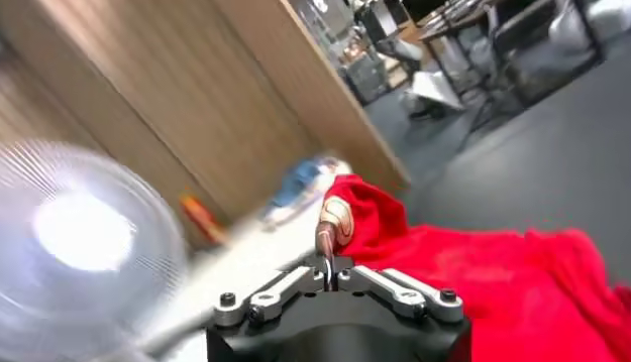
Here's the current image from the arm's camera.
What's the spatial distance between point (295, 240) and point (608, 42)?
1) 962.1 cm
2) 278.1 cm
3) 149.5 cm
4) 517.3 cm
2
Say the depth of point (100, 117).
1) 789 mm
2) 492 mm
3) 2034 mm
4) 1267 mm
4
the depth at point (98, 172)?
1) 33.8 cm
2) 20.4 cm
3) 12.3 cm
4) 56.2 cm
4
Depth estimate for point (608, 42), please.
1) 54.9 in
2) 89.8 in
2
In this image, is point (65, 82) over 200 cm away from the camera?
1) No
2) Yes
1
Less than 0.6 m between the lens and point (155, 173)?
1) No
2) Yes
1
